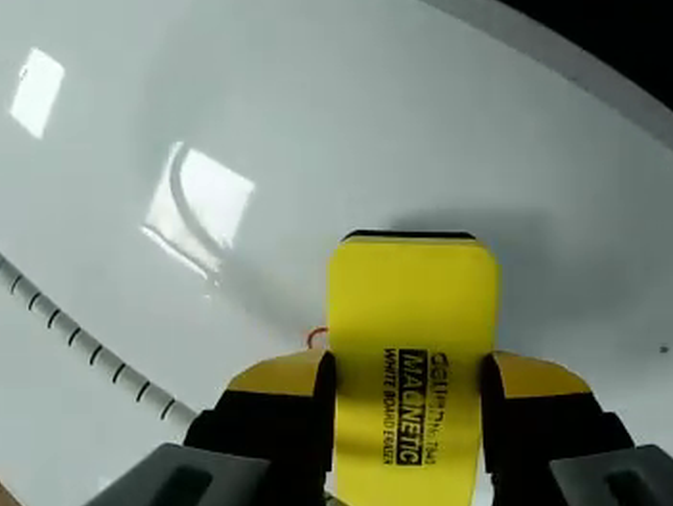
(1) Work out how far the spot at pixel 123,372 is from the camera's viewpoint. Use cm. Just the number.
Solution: 19.8
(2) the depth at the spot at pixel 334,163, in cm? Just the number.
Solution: 15.7
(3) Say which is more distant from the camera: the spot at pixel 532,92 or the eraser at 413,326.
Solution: spot at pixel 532,92
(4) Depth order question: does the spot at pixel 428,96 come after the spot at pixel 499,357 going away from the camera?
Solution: Yes
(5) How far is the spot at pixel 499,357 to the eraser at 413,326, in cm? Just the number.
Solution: 2.4
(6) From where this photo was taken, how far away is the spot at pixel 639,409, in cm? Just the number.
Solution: 15.2
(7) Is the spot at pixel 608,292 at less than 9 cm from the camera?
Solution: No
